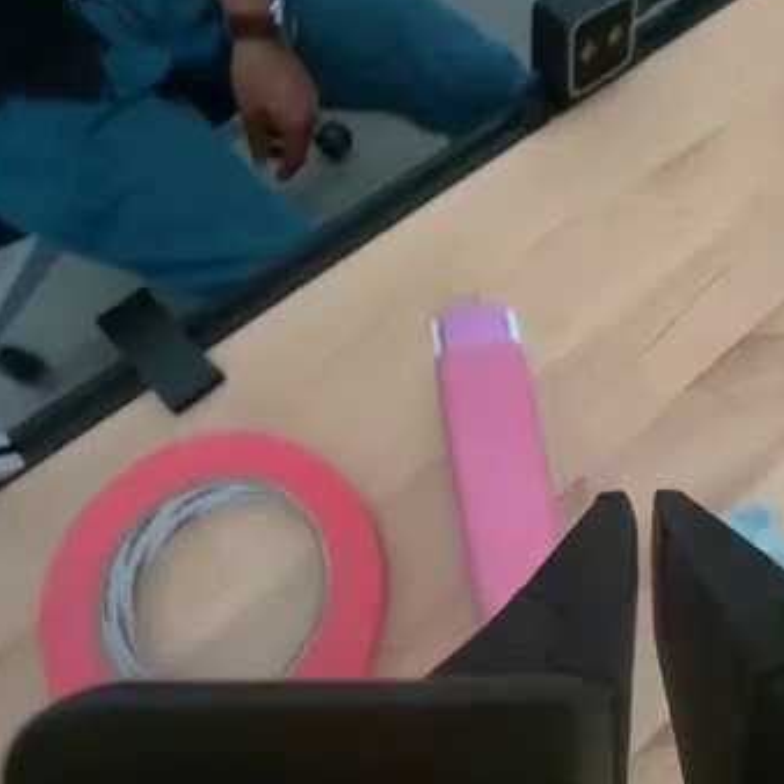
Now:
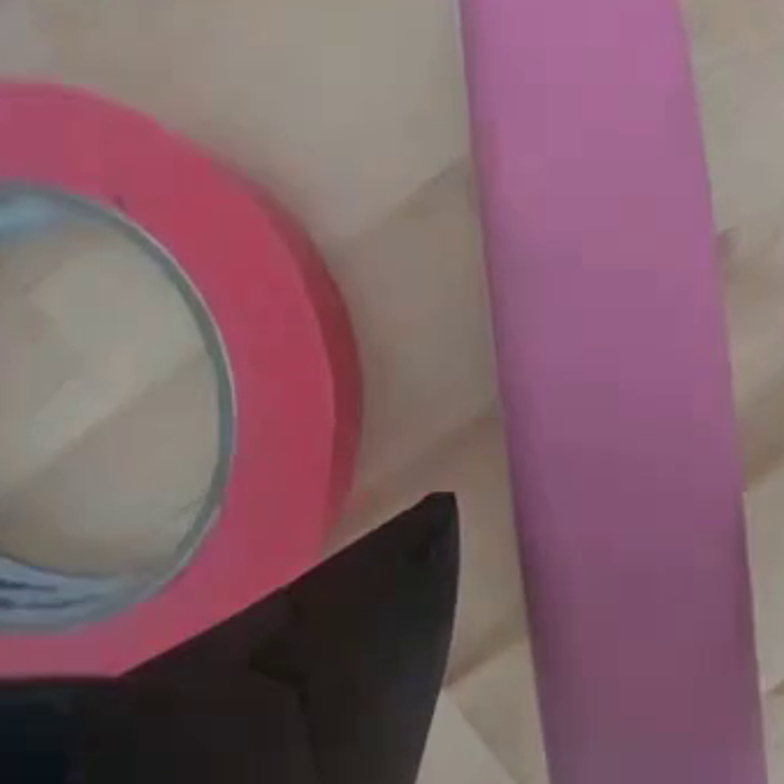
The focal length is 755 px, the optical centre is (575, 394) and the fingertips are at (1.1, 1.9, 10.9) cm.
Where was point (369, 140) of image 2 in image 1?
[391, 451]
